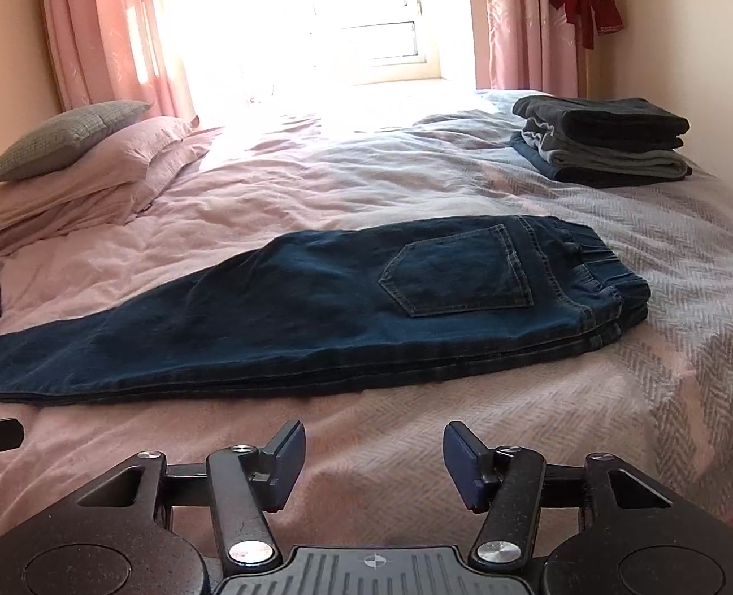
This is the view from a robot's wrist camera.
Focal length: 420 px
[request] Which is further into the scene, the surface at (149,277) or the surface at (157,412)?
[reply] the surface at (149,277)
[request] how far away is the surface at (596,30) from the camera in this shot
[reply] 155.0 cm
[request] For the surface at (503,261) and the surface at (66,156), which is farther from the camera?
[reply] the surface at (66,156)
